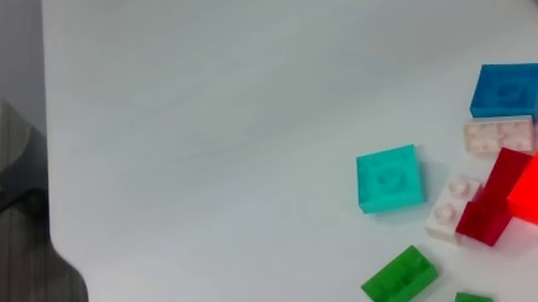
(1) Which is horizontally closer to the image's left edge, the blue block @ x=507, y=89 or the teal block @ x=390, y=178?
Solution: The teal block
(2) If a cursor moved straight across the picture from left to right, would it pass the teal block @ x=390, y=178 before the blue block @ x=507, y=89?
Solution: Yes
